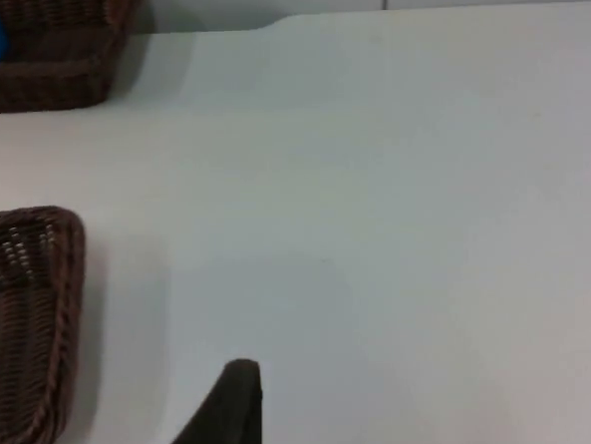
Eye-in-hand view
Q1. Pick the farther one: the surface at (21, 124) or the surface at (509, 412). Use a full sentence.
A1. When the surface at (21, 124) and the surface at (509, 412) are compared by camera distance, the farther is the surface at (21, 124).

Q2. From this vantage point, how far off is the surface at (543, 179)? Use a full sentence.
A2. In this image, the depth of the surface at (543, 179) is roughly 531mm.

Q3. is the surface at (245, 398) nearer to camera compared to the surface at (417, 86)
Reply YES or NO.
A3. YES

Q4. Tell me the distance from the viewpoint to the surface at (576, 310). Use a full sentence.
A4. The image puts the surface at (576, 310) at a depth of 442mm.

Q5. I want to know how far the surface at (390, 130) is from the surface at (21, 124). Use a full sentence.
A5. Between the surface at (390, 130) and the surface at (21, 124), the distance is 371mm.

